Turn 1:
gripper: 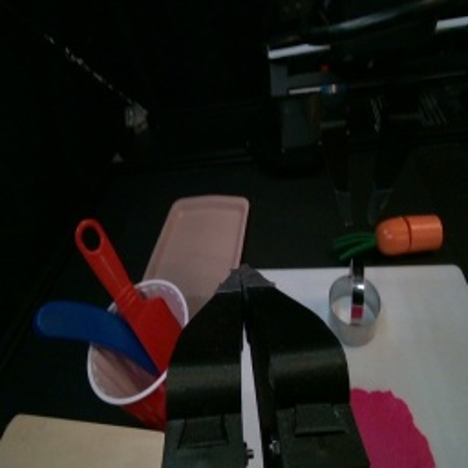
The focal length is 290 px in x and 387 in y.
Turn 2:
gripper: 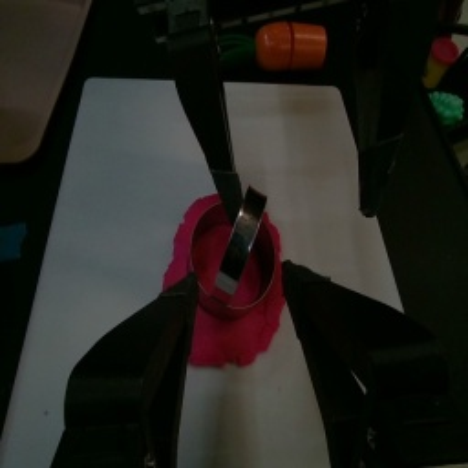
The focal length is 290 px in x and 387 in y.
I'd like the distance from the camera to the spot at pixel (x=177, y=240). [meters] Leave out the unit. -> 0.21
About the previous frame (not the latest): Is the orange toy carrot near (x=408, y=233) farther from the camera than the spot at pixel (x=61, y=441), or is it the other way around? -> orange toy carrot near (x=408, y=233)
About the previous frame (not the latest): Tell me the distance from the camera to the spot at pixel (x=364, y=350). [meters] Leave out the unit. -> 0.32
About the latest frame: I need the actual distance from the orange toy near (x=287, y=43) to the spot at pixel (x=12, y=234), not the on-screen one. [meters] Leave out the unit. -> 0.28
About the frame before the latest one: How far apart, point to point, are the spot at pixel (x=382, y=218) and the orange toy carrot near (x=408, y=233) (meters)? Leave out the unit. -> 0.06
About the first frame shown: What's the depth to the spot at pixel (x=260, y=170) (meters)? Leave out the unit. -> 0.55
